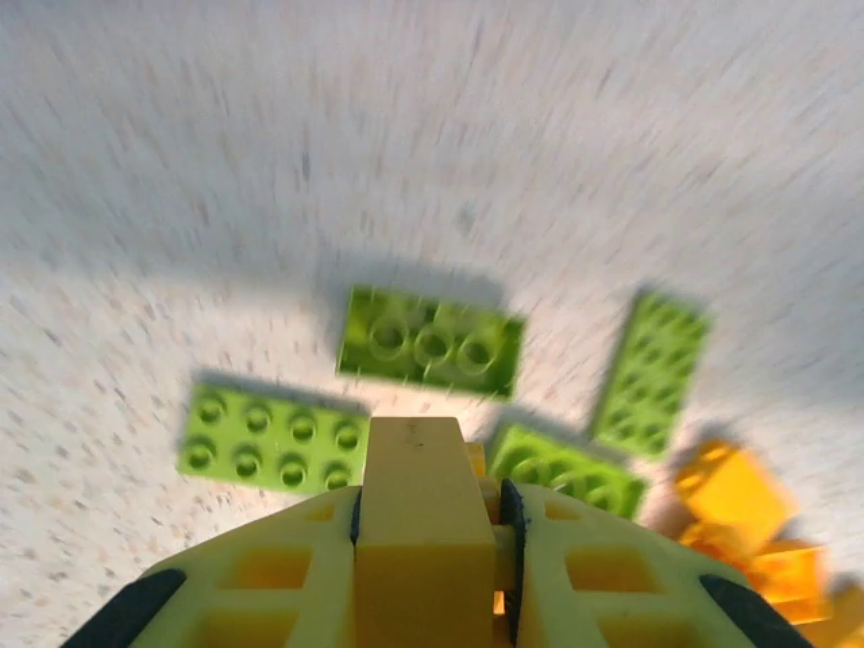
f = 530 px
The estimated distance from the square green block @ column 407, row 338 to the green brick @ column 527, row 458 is 2.7 inches.
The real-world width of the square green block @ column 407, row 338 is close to 1.2 inches.
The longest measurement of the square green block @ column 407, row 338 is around 2.4 inches.
